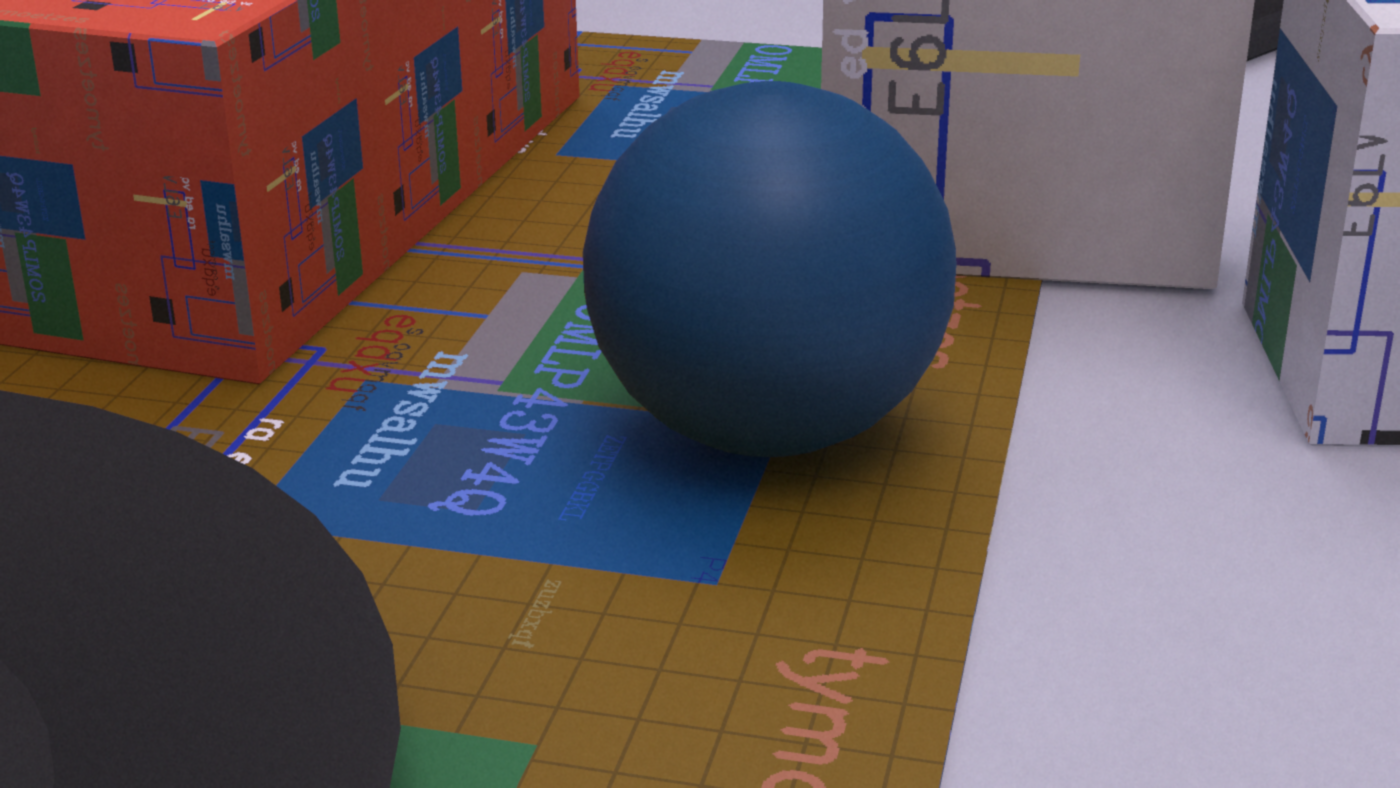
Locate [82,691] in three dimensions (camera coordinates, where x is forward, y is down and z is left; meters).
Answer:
(0.282, 0.043, 0.090)

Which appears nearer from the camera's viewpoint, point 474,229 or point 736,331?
point 736,331

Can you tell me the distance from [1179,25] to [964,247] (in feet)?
0.213

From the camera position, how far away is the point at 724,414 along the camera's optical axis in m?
0.327

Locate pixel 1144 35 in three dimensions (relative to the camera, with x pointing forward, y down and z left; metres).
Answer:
(0.392, -0.073, -0.090)

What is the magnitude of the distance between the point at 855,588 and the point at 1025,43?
138mm

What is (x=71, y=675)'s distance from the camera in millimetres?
286

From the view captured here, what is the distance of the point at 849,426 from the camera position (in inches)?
13.13

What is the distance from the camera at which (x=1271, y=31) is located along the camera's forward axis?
1.823 feet

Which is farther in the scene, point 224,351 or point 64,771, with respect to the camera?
point 224,351

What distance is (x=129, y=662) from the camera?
284 millimetres

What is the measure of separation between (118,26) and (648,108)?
0.189 metres

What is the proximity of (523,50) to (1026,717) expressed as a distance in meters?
0.255

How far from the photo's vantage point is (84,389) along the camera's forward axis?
0.379 m

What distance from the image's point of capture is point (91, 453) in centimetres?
32.7

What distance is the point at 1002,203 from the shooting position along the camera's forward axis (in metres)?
0.413

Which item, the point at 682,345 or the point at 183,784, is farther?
the point at 682,345
